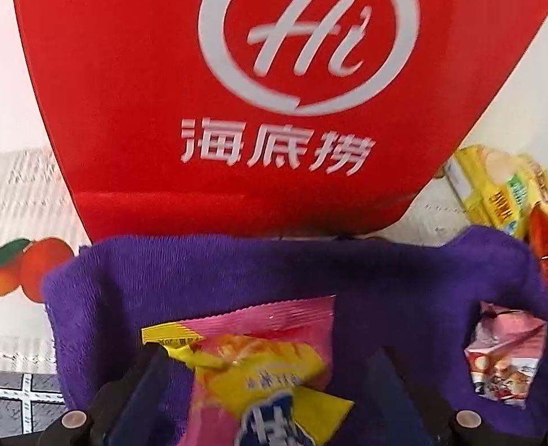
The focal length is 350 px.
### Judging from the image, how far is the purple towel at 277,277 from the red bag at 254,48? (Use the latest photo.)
The purple towel at 277,277 and the red bag at 254,48 are 12.3 cm apart.

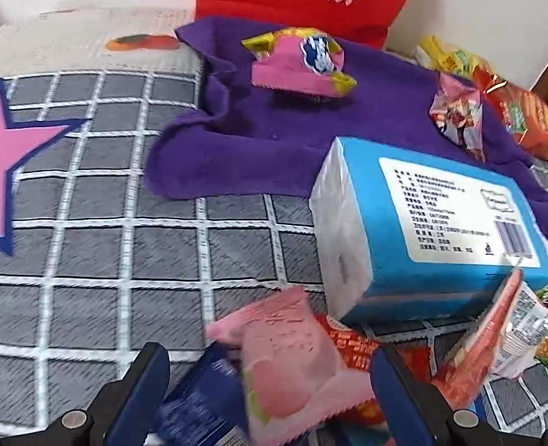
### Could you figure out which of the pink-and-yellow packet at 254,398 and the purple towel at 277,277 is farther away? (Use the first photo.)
From the camera's viewpoint, the farther of the pink-and-yellow packet at 254,398 and the purple towel at 277,277 is the purple towel.

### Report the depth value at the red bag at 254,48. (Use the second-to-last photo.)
The red bag at 254,48 appears at a camera distance of 12.1 cm.

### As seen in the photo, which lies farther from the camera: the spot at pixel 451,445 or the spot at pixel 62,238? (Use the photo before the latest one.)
Between the spot at pixel 451,445 and the spot at pixel 62,238, the greater distance from the camera belongs to the spot at pixel 62,238.

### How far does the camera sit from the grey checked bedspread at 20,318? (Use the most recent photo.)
From the lens, the grey checked bedspread at 20,318 is about 13.6 cm away.

